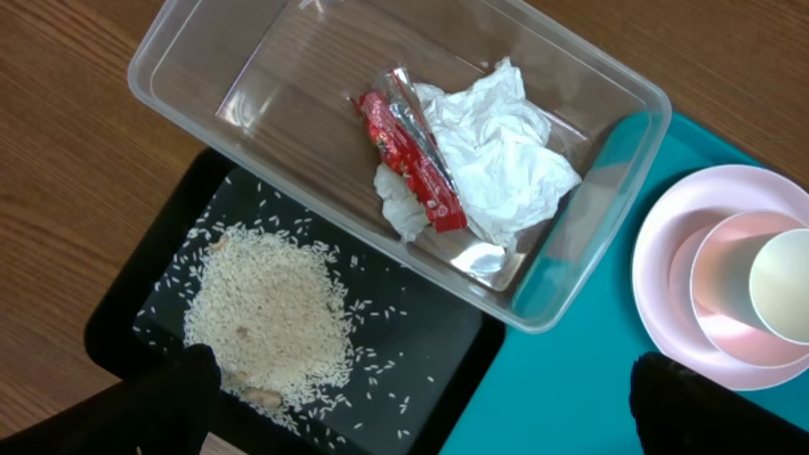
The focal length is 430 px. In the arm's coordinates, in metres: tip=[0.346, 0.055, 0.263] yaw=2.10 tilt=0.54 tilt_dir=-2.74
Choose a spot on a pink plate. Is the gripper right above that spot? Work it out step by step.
Pink plate: pixel (723, 190)
Going straight down, the gripper lands at: (402, 282)
Offset right in the picture ≈ 0.277 m
Offset up in the picture ≈ 0.080 m
Picture right, in the arm's axes = (cos(yaw), sin(yaw)) = (cos(2.10), sin(2.10)) = (-0.505, 0.863)
Picture up, in the arm's axes = (-sin(yaw), cos(yaw)) = (-0.863, -0.505)
Move = offset right × picture right + offset up × picture up = 0.277 × (-0.505, 0.863) + 0.080 × (-0.863, -0.505) = (-0.209, 0.199) m
New position = tip + move = (0.346, 0.055) + (-0.209, 0.199) = (0.137, 0.254) m
Length of the move = √((-0.209)² + 0.199²) = 0.289 m
Lined up (within 0.02 m)? 0.289 ≥ 0.02, so no
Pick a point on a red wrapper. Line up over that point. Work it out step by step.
Red wrapper: pixel (389, 104)
Going straight down, the gripper lands at: (402, 282)
Offset right in the picture ≈ -0.012 m
Offset up in the picture ≈ 0.136 m
Picture right, in the arm's axes = (cos(yaw), sin(yaw)) = (cos(2.10), sin(2.10)) = (-0.505, 0.863)
Picture up, in the arm's axes = (-sin(yaw), cos(yaw)) = (-0.863, -0.505)
Move = offset right × picture right + offset up × picture up = -0.012 × (-0.505, 0.863) + 0.136 × (-0.863, -0.505) = (-0.111, -0.079) m
New position = tip + move = (0.346, 0.055) + (-0.111, -0.079) = (0.235, -0.024) m
Length of the move = √((-0.111)² + (-0.079)²) = 0.136 m
Lined up to begin with (within 0.02 m)? 0.136 ≥ 0.02, so no
